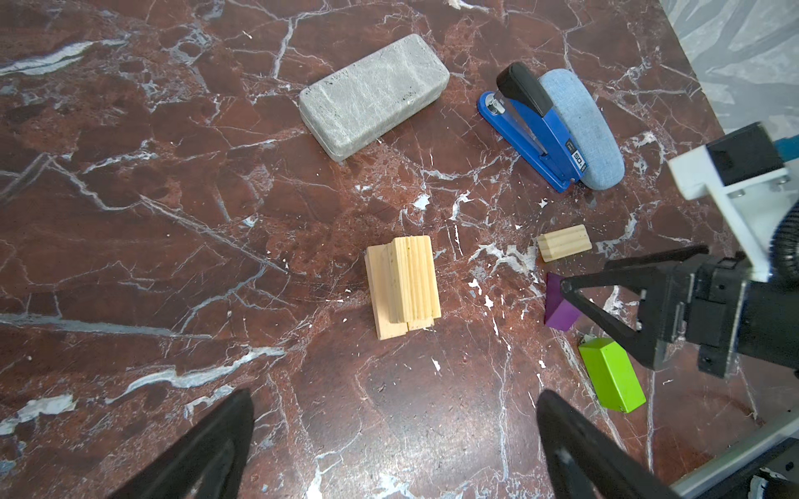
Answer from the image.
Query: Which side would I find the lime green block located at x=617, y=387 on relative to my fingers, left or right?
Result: right
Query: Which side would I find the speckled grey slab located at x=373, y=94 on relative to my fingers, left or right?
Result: left
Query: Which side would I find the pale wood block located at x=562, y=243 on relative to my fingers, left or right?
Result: right
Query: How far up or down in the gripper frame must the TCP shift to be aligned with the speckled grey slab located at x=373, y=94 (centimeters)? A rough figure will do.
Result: 9 centimeters up
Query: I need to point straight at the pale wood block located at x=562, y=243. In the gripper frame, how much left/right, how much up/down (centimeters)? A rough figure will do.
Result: 19 centimeters right, then 5 centimeters down
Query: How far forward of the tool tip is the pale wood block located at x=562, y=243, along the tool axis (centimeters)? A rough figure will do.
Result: approximately 23 centimeters
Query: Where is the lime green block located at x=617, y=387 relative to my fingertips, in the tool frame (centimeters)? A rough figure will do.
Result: 22 centimeters right, then 15 centimeters down, then 13 centimeters forward
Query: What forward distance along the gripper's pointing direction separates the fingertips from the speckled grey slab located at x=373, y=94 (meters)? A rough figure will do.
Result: approximately 0.26 meters
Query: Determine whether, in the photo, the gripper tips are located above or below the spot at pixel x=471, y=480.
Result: above
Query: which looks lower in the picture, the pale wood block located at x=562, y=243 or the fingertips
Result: the fingertips
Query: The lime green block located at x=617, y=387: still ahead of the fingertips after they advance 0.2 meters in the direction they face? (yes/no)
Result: no
